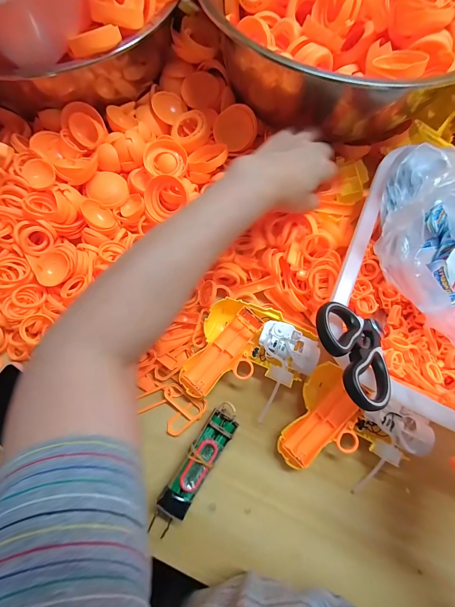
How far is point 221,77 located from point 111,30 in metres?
0.16

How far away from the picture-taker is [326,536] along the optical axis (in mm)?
300

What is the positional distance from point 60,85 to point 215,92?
0.689 ft

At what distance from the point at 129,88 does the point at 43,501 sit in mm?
490

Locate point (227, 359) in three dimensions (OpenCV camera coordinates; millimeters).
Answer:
(0, 66, 322)

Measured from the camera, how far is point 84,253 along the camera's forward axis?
341 millimetres

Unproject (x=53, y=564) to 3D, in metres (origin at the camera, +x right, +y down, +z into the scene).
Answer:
(-0.074, 0.112, 0.117)

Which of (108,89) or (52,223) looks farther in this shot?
(108,89)

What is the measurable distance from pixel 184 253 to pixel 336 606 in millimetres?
333

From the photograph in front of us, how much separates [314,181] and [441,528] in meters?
0.39

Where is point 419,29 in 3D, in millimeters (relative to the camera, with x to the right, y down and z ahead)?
(230, -327, 325)

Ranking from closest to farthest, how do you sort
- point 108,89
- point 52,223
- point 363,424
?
point 363,424
point 52,223
point 108,89

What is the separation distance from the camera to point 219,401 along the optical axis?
33.1cm

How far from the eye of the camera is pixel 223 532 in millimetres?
297

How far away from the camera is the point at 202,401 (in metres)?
0.33

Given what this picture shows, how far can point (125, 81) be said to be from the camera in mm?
389

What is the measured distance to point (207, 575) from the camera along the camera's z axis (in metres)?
0.29

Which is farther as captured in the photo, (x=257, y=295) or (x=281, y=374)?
(x=257, y=295)

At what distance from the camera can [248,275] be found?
35.7 centimetres

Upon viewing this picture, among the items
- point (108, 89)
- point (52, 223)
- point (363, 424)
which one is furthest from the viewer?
point (108, 89)

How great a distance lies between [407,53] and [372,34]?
0.07 m

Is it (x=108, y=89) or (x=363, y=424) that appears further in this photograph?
(x=108, y=89)

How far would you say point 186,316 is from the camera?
34.5 centimetres
